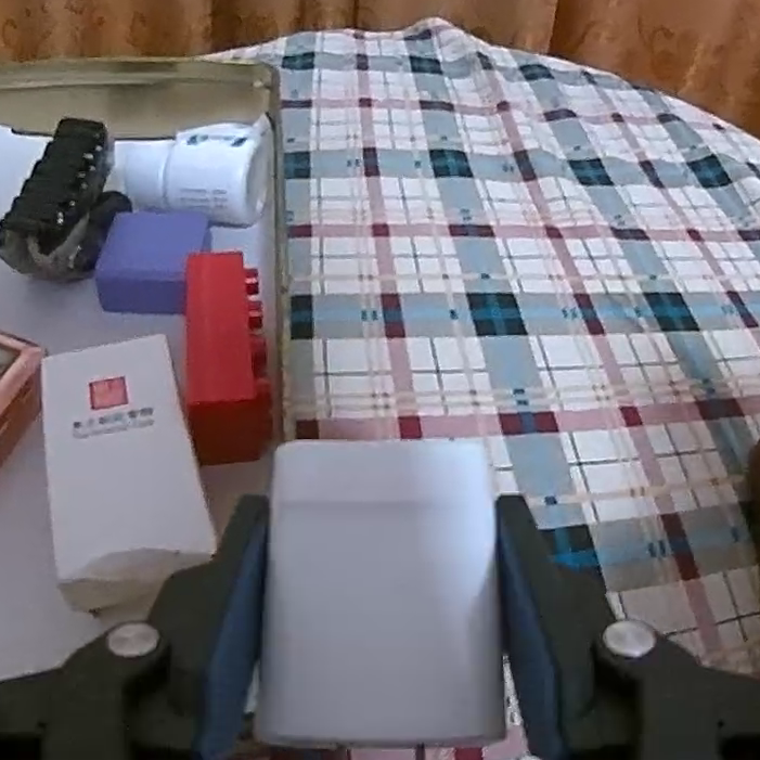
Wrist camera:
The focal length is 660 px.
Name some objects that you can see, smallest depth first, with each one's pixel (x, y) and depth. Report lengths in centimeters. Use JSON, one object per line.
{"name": "white cardboard box", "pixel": [129, 510], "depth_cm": 15.0}
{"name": "red toy block", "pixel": [228, 399], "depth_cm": 17.3}
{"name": "purple block", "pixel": [140, 267], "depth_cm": 22.2}
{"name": "white plastic bottle", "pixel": [221, 171], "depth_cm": 24.6}

